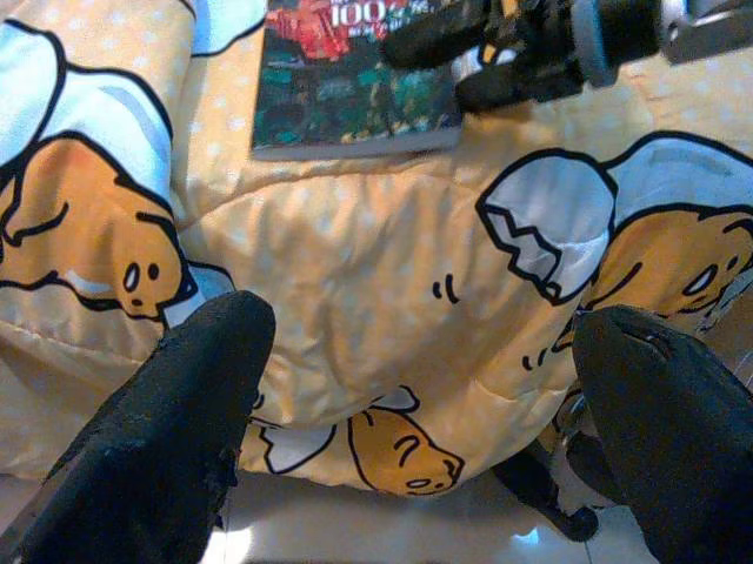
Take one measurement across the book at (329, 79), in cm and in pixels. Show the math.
Physical size ≈ 14.2 cm
Edges: (259, 79), (452, 79)
Apparent size = 452 - 259 = 193 px
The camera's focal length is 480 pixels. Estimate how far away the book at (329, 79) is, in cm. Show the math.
Depth = focal length · physical size / apparent size = 480 · 14.2 / 193 = 35.3 cm
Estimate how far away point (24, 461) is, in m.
0.44
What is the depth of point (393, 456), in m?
0.55
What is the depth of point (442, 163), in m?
0.34
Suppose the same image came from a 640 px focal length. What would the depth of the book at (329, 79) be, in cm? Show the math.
Depth = focal length · physical size / apparent size = 640 · 14.2 / 193 = 47.1 cm
